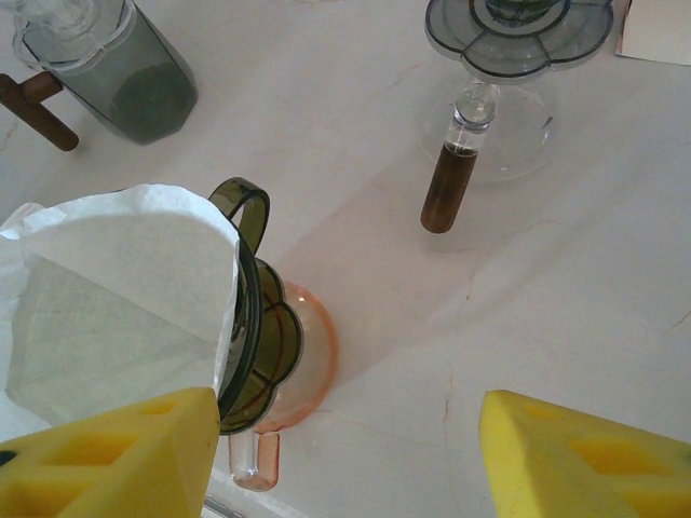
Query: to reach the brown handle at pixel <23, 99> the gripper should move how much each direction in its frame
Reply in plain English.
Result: To get to the brown handle at pixel <23, 99>: 24.6 centimeters to the left, 3.7 centimeters up and 26.7 centimeters forward.
